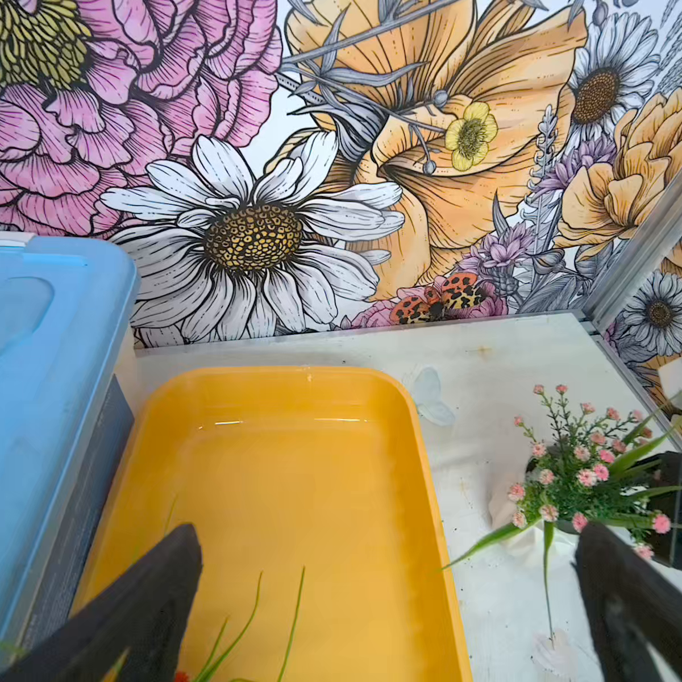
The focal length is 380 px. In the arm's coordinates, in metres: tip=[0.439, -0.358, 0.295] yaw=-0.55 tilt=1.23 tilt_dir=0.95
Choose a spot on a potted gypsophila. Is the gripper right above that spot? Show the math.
Potted gypsophila: at (585, 481)
Where the gripper would land: (326, 663)
Offset right in the image ≈ 0.167 m
Offset up in the image ≈ 0.086 m
Image right, in the arm's axes = (cos(yaw), sin(yaw)) = (cos(-0.55), sin(-0.55)) = (0.853, -0.523)
Image up, in the arm's axes = (-sin(yaw), cos(yaw)) = (0.523, 0.853)
Move = offset right × image right + offset up × image up = 0.167 × (0.853, -0.523) + 0.086 × (0.523, 0.853) = (0.187, -0.014) m
Target = tip + move = (0.439, -0.358) + (0.187, -0.014) = (0.626, -0.372) m
Length of the move = √(0.187² + (-0.014)²) = 0.188 m
Lined up (within 0.02 m)? 0.188 ≥ 0.02, so no
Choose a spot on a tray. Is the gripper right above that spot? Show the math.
Tray: at (278, 456)
Where the gripper would land: (326, 663)
Offset right in the image ≈ -0.068 m
Offset up in the image ≈ 0.154 m
Image right, in the arm's axes = (cos(yaw), sin(yaw)) = (cos(-0.55), sin(-0.55)) = (0.853, -0.523)
Image up, in the arm's axes = (-sin(yaw), cos(yaw)) = (0.523, 0.853)
Move = offset right × image right + offset up × image up = -0.068 × (0.853, -0.523) + 0.154 × (0.523, 0.853) = (0.023, 0.167) m
Target = tip + move = (0.439, -0.358) + (0.023, 0.167) = (0.462, -0.191) m
Length of the move = √(0.023² + 0.167²) = 0.169 m
Lined up (within 0.02 m)? 0.169 ≥ 0.02, so no
